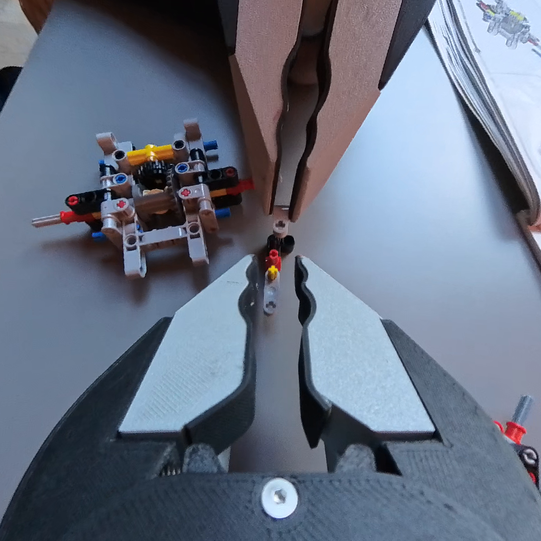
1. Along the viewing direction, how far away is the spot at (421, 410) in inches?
2.6 inches.
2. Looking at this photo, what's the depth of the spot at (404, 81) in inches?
9.1 inches.
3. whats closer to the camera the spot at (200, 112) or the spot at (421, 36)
The spot at (200, 112).
